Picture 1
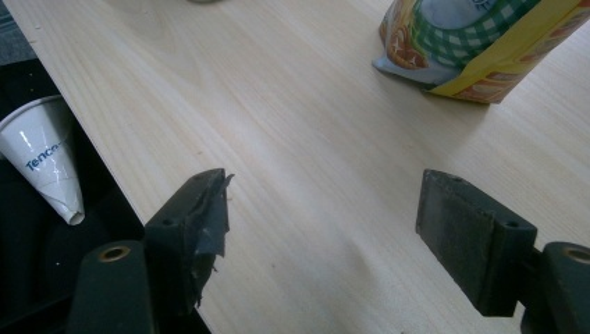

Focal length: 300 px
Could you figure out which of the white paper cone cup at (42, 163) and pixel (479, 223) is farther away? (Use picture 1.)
The white paper cone cup at (42, 163).

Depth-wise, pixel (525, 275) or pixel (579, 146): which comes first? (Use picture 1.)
Pixel (525, 275).

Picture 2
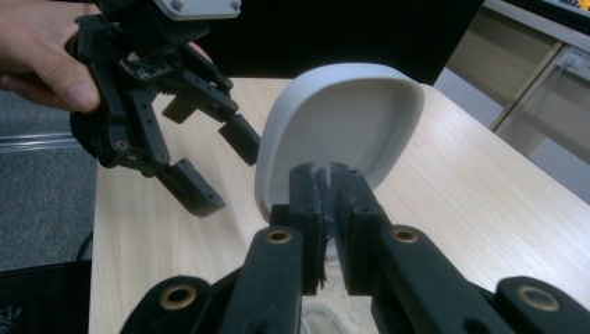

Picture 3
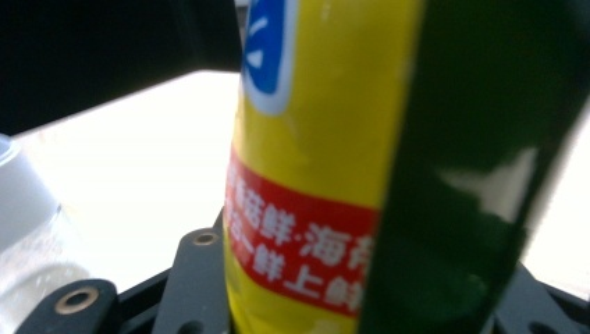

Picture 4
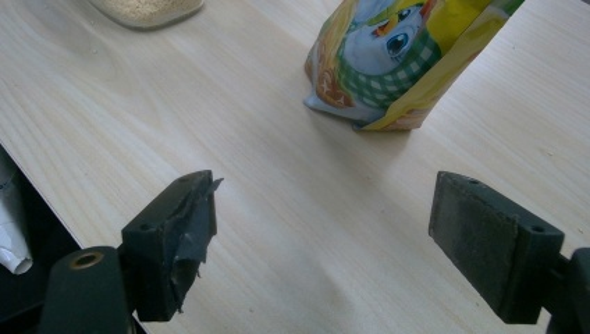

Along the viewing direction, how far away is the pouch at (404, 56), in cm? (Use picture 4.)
12.3 cm.

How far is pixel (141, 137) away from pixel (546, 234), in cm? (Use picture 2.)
42.8 cm.

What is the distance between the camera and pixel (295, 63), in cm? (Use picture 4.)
21.8 cm.

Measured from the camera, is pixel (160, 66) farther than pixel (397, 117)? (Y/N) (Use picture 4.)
Y.

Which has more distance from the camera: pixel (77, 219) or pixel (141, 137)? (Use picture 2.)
Pixel (77, 219).

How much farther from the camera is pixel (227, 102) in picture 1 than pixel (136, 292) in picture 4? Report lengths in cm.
10.3 cm.

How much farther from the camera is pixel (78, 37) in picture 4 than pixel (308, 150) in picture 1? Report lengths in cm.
3.7 cm.

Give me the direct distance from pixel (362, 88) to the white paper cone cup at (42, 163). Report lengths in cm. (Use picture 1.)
19.9 cm.

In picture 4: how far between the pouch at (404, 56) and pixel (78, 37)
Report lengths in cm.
20.2 cm.

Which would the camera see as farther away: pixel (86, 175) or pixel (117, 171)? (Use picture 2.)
Pixel (86, 175).

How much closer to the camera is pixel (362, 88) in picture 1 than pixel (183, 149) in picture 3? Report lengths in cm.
18.8 cm.

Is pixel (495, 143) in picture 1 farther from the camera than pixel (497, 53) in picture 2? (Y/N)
N.

